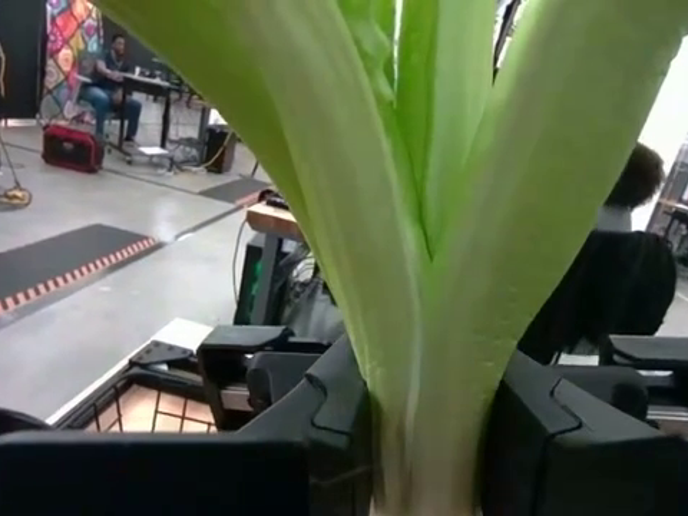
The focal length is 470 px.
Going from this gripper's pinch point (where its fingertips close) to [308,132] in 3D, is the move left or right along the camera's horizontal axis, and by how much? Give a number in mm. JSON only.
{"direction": "left", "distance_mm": 24}

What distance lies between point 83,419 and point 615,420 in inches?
23.02

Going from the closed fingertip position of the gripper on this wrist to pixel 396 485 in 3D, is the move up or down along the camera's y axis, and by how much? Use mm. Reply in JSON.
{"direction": "down", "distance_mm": 18}

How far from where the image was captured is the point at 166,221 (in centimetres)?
392.3

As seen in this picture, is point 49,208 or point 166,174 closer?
point 49,208

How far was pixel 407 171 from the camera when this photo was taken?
0.226ft

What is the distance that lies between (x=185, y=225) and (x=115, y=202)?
2.299 feet

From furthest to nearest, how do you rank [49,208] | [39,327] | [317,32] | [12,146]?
[12,146] → [49,208] → [39,327] → [317,32]

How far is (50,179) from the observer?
169.56 inches

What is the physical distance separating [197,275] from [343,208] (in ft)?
10.318

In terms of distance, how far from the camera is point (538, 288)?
0.215 ft

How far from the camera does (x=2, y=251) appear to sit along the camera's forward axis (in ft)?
9.321

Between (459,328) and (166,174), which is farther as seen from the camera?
(166,174)

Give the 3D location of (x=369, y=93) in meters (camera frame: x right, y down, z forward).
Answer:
(0.004, -0.022, 0.063)

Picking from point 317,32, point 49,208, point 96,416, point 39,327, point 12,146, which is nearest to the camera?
point 317,32

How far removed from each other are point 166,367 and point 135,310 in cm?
206.2

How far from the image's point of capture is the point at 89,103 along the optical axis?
16.313 ft

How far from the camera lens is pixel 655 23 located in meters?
0.054

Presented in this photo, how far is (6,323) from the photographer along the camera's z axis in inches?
85.91

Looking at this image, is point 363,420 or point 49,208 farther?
point 49,208

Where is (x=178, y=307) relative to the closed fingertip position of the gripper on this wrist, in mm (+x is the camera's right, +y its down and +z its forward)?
(-923, 252, 2520)

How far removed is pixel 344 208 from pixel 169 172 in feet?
18.753

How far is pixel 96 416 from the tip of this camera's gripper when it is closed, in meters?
0.542

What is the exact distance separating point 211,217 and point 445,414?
14.317 ft

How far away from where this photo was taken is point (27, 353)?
2.014 meters

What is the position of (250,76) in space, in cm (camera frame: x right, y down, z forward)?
(-1.3, -2.5, 6.4)

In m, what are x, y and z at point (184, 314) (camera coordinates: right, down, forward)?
(-0.855, 0.306, 2.575)
